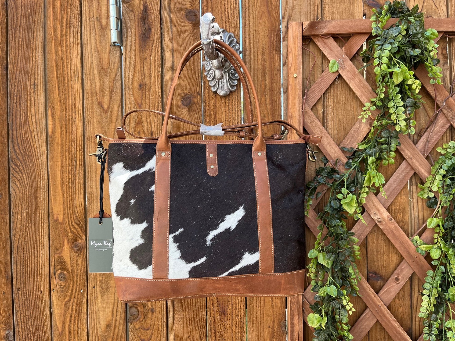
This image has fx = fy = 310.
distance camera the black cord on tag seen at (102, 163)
23.8 in
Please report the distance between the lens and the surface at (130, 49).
28.1 in
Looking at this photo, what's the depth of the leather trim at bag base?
22.5 in
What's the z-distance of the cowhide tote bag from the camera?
22.2 in
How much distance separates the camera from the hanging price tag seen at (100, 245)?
26.1 in
